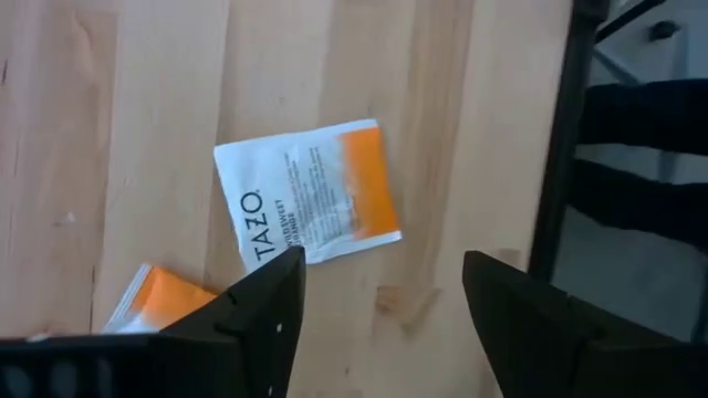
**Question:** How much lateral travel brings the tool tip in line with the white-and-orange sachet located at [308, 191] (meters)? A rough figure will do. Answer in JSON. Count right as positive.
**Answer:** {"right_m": -0.04}

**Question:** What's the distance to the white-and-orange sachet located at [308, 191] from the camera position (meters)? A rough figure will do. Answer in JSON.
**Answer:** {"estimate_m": 0.19}

